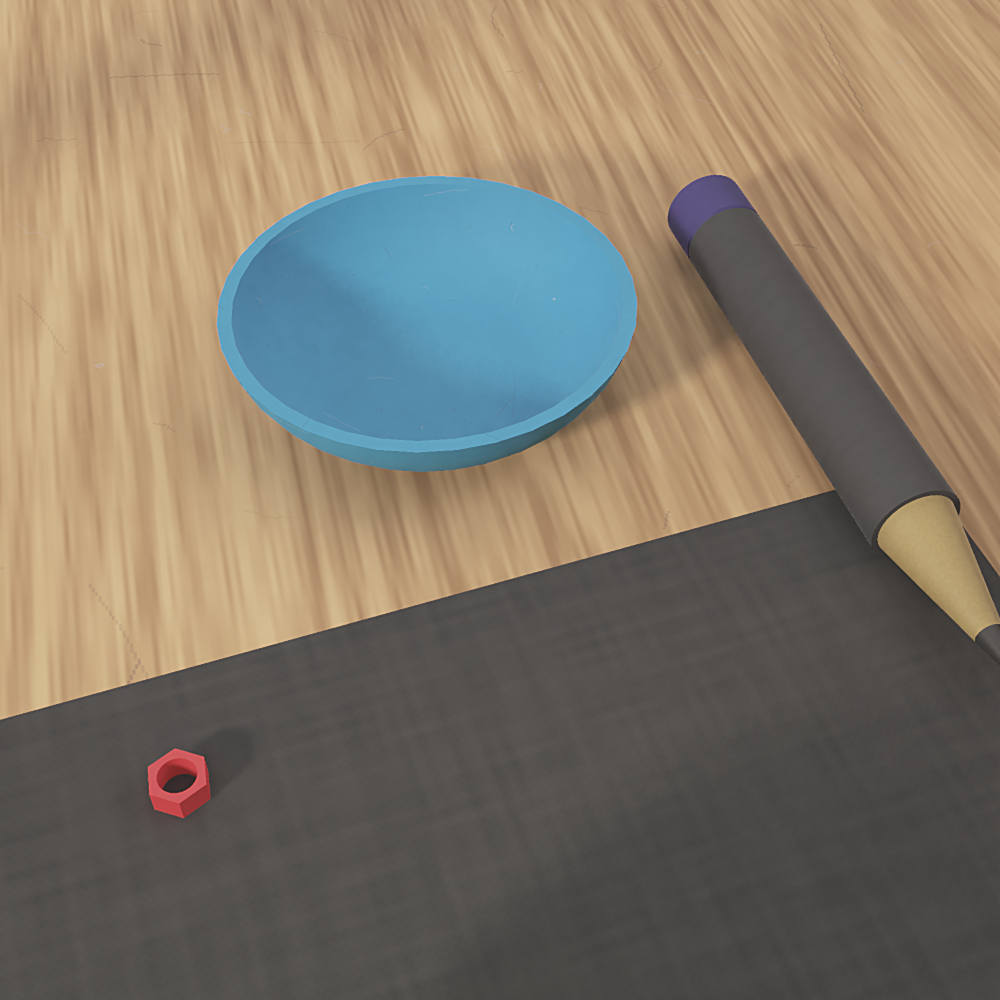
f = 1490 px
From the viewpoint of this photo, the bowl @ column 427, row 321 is 33.6 centimetres away.
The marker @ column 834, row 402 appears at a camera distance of 29.8 centimetres.
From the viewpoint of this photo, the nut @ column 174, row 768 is 26.0 centimetres away.
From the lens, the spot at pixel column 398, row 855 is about 25.1 centimetres away.
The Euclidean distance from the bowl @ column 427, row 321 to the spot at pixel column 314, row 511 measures 5.8 centimetres.
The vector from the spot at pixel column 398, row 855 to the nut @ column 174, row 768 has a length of 4.3 centimetres.
